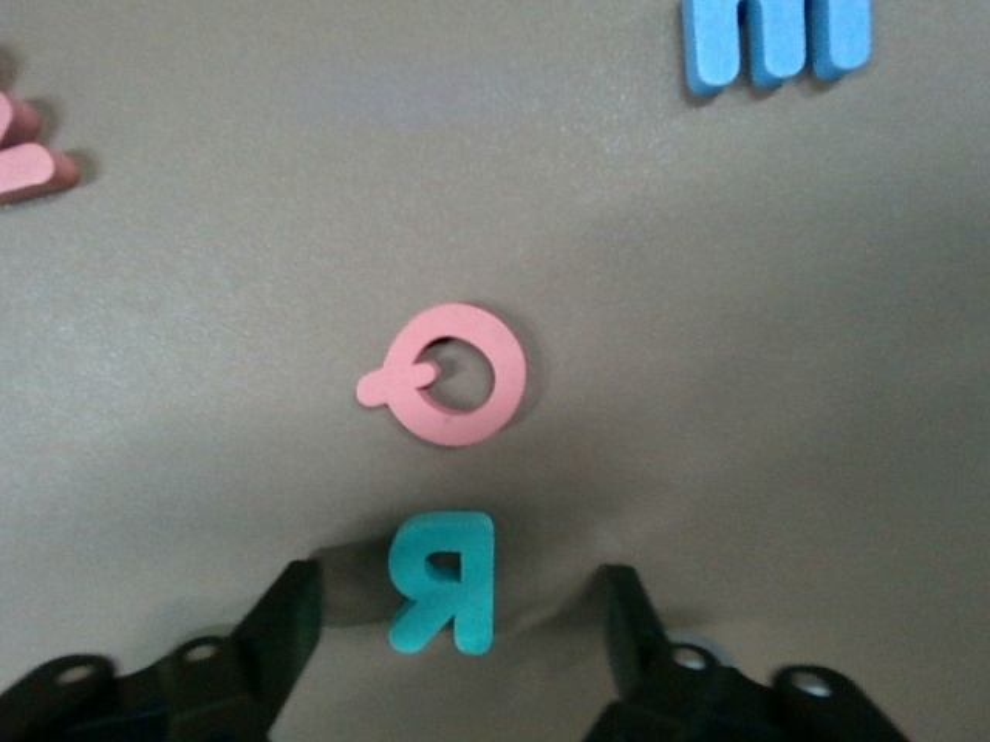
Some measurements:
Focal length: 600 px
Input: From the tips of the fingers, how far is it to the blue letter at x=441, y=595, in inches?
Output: 0.9
